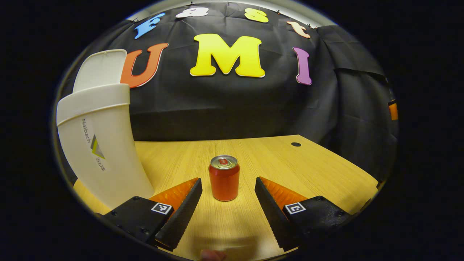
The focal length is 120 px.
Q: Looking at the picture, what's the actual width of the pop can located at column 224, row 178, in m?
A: about 0.057 m
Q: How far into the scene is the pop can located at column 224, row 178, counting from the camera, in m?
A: about 0.200 m
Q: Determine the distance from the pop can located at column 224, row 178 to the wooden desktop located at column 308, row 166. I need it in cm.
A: about 32.5 cm
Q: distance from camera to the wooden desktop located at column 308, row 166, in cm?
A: about 33.8 cm
